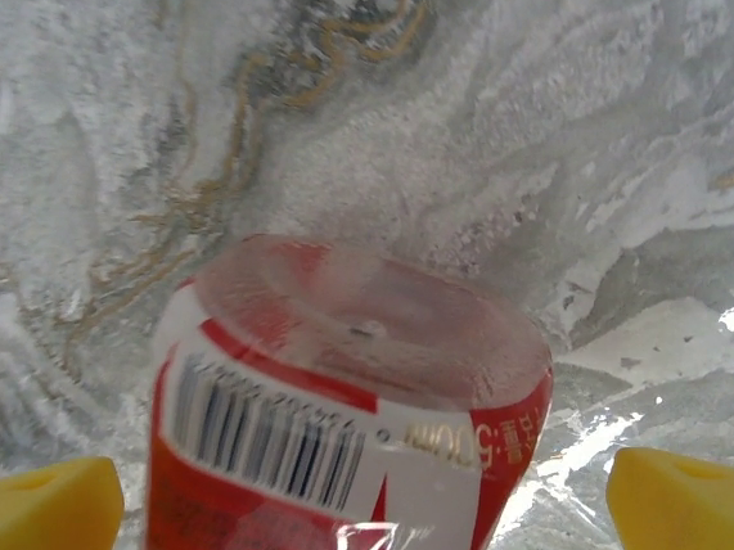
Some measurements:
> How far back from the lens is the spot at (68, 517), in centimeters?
7.7 cm.
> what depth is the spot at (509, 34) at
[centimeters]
10.7 cm.
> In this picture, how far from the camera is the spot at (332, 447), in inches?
2.5 in.
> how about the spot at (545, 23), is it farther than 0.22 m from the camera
No.
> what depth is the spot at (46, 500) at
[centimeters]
7.3 cm.
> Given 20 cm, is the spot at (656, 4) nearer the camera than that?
Yes.
